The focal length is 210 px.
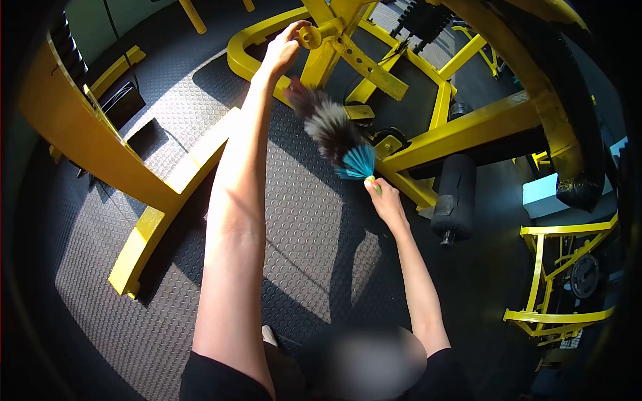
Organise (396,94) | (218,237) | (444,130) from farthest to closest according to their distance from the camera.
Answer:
(444,130) → (396,94) → (218,237)

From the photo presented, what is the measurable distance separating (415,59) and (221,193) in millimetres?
1317

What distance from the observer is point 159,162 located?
46.8 centimetres

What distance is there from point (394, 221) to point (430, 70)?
114.5 cm

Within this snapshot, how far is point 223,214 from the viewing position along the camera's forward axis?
0.594 feet

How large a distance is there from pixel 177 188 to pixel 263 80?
0.349 m

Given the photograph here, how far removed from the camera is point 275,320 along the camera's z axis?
46.6 cm

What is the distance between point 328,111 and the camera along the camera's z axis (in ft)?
1.499

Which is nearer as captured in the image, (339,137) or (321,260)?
(339,137)

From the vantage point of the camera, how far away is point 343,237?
0.583 m

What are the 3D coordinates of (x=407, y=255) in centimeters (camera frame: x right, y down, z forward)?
(15.7, 10.9, 33.4)

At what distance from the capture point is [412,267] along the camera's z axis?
32.4cm

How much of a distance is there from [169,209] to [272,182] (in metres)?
0.289

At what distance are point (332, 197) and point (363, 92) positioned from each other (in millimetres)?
407

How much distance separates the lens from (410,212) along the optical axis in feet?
2.365

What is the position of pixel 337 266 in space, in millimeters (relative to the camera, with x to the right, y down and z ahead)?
(52, 201, 555)

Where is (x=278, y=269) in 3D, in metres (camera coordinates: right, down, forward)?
(-0.107, 0.194, 0.505)

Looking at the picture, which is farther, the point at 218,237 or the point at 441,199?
the point at 441,199

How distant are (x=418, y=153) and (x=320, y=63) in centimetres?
34.5

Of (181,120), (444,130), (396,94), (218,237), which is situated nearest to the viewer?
(218,237)

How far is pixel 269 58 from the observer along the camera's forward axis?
0.246 metres

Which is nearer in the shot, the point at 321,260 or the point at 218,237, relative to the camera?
the point at 218,237

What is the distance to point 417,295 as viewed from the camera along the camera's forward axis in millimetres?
304
